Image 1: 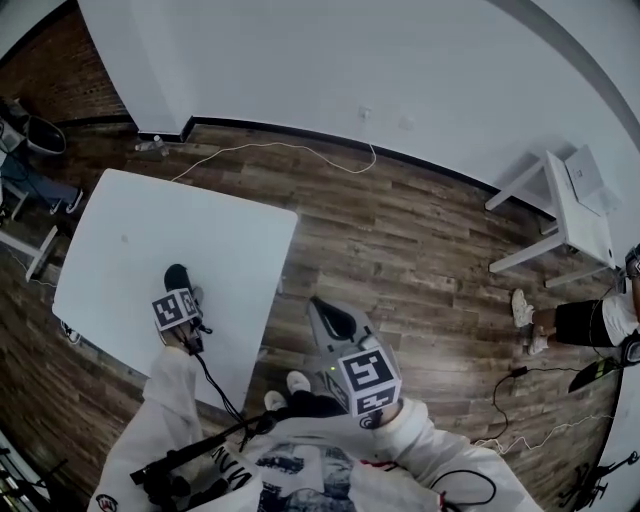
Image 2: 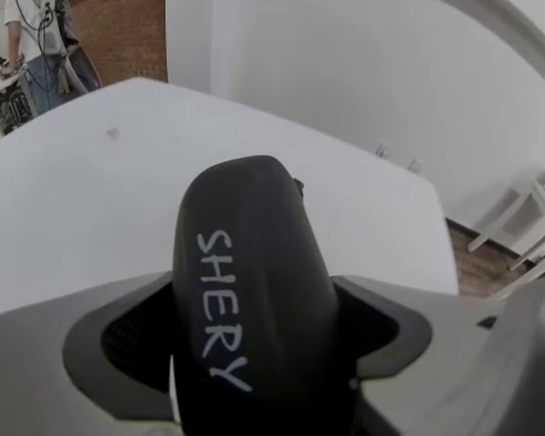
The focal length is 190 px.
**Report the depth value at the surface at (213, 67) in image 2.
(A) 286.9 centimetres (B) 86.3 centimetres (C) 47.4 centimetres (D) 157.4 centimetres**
B

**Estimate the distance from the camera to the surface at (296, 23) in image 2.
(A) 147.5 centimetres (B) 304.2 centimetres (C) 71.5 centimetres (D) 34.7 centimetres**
C

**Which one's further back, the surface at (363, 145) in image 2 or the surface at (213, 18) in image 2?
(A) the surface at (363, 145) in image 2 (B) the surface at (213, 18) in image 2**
A

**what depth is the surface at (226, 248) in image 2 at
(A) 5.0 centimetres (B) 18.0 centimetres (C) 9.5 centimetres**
C

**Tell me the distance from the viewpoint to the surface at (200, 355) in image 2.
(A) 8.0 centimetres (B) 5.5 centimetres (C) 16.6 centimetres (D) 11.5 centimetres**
A

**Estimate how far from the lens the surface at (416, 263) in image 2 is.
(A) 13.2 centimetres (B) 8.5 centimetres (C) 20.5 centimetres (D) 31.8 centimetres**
C

